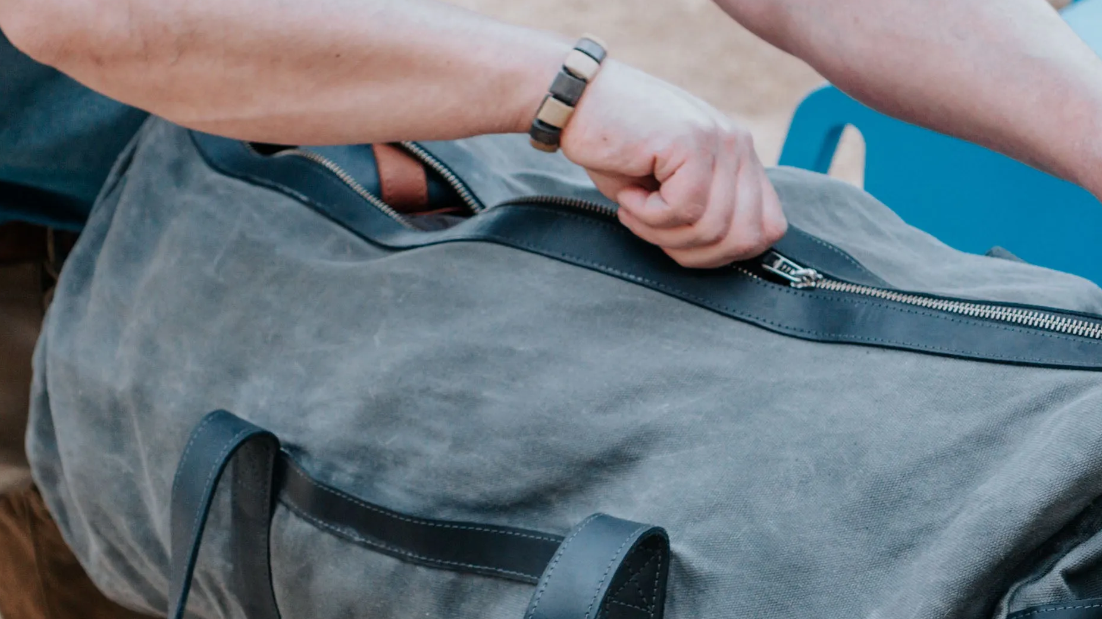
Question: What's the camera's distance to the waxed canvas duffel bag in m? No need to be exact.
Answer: about 1.2 m

